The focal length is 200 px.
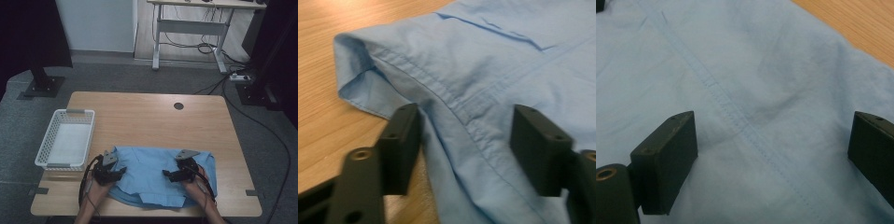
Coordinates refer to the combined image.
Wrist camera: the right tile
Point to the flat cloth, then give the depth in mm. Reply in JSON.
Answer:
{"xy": [744, 70], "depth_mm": 125}

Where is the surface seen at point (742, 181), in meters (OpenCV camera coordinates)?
(-0.001, 0.033, 0.096)

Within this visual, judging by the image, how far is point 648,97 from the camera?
0.364 feet

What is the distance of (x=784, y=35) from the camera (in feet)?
0.450

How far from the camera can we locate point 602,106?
0.123m

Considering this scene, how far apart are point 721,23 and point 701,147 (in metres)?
0.096

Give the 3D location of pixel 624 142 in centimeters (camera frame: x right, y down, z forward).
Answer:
(-6.3, 1.6, 10.9)

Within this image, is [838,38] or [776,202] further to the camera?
[838,38]

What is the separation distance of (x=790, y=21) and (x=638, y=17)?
0.117 m

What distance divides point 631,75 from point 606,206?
95 mm

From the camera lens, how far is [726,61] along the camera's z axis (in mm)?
133

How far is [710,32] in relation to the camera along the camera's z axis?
0.148 meters

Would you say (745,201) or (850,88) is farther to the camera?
(850,88)

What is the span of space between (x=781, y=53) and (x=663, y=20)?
3.74 inches

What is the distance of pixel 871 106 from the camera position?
0.099 m

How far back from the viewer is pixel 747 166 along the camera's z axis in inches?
3.90

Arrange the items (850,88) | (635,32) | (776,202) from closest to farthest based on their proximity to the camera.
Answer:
1. (776,202)
2. (850,88)
3. (635,32)

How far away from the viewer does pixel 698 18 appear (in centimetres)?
15.6
